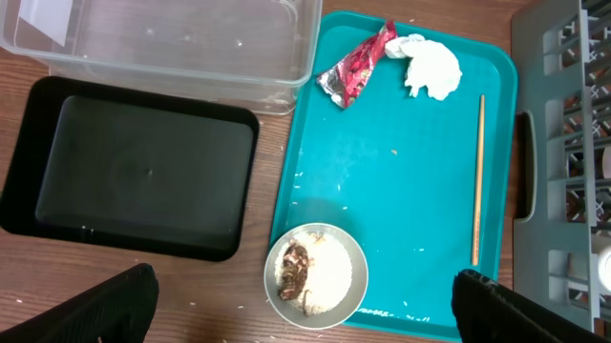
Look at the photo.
**Question:** Gripper needs to line up with the teal tray at (395, 198). Right or left?
**Answer:** right

**Question:** Versus the teal tray at (395, 198), is the black tray at (130, 170) further right or further left in the image?
**Answer:** left

**Question:** For a robot that picked up the white tissue at (433, 70), which way would it carry it to reach the black tray at (130, 170), left or right in the frame?
**Answer:** left

**Question:** To get to the red wrapper at (342, 81), must the black tray at (130, 170) move right or left in the picture?
**Answer:** right

**Question:** Toward the red wrapper at (342, 81) in the image: is the teal tray at (395, 198) moved up or down?
**Answer:** up

**Question:** The white tissue at (433, 70) doesn't move. Which direction in the frame, up or down, does the black tray at (130, 170) have to travel to reach it?
**Answer:** up

